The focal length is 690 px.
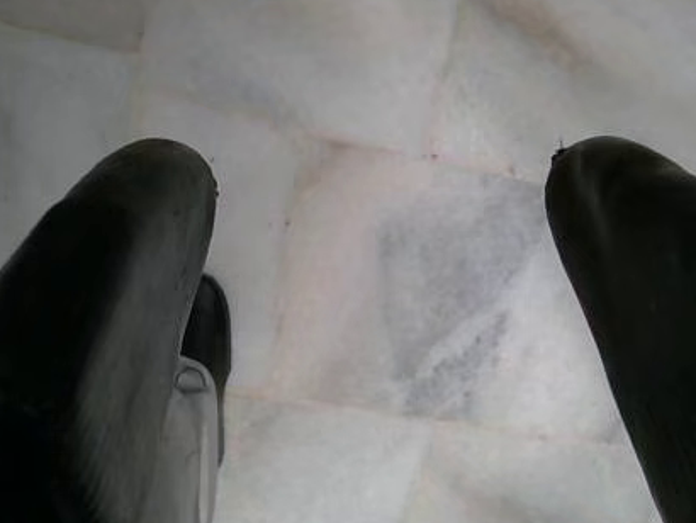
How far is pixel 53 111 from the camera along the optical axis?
61.1cm

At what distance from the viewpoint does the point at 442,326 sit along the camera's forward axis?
0.667 metres

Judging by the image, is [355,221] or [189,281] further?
[355,221]

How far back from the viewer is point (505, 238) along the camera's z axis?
2.184ft

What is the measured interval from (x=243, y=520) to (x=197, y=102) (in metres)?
0.397

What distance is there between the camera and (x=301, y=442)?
26.15 inches

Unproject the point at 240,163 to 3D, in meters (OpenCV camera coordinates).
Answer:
(-0.098, -0.090, 0.633)

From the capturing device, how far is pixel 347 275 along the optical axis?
0.653 m

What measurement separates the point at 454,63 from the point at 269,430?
1.285 feet

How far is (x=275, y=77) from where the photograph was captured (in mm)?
629

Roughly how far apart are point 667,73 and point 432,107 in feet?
0.811

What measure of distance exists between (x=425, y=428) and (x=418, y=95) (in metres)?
0.324

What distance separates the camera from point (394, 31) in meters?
0.637

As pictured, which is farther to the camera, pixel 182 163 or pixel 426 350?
pixel 426 350

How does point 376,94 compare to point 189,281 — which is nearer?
point 189,281

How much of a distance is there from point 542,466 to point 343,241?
0.308 m

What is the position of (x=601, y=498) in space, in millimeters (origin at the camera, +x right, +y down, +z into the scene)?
(265, 247, 703)

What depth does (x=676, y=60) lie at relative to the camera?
26.47 inches

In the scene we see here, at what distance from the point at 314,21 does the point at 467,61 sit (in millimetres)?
149

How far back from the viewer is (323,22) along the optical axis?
628mm

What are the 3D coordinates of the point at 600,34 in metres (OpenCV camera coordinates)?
(0.249, -0.223, 0.660)
